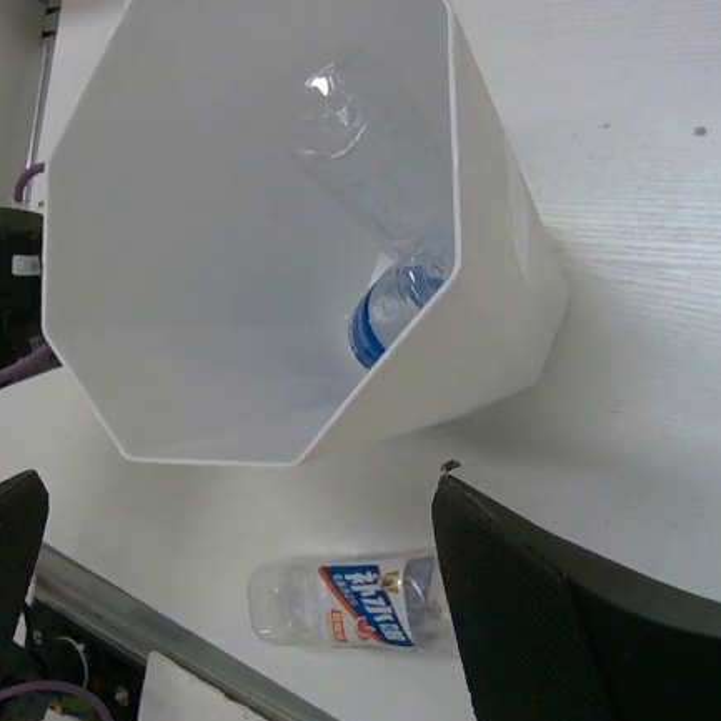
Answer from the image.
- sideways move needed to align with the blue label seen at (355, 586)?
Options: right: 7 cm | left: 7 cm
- right: 7 cm
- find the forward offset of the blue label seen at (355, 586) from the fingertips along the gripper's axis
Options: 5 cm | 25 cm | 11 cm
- 11 cm
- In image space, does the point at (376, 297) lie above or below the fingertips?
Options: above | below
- above
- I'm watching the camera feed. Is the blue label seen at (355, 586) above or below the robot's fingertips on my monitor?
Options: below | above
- below
